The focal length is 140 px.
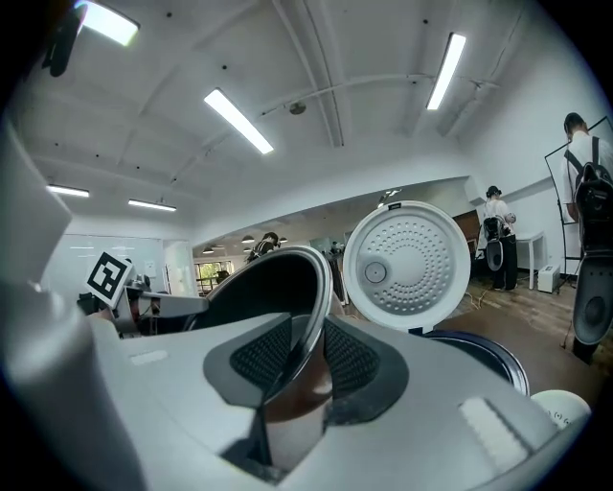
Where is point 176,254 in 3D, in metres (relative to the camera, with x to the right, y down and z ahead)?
(-4.480, 0.352, 3.838)

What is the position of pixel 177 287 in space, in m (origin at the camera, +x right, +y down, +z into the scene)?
(-4.443, 1.446, 3.743)

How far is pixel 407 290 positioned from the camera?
0.26 m

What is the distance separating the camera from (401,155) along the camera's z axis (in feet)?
7.86

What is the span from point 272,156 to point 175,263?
4.56 meters

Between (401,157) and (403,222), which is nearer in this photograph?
(403,222)

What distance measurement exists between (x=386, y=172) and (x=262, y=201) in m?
2.84

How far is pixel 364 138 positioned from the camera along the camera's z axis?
2605 mm

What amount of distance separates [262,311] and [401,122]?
145.84 inches

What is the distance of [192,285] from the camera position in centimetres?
417.0

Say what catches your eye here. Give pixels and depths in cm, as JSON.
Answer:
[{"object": "pot wall", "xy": [268, 288], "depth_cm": 19.1}]

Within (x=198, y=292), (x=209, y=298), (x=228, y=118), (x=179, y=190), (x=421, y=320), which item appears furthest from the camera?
(x=198, y=292)

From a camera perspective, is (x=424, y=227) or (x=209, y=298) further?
(x=424, y=227)

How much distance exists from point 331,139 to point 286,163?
46.10 inches

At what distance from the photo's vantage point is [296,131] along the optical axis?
239.8 centimetres

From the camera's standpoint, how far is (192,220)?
4.32 m

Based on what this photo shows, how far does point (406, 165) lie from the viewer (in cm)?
237.5

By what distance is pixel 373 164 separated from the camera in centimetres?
259.3
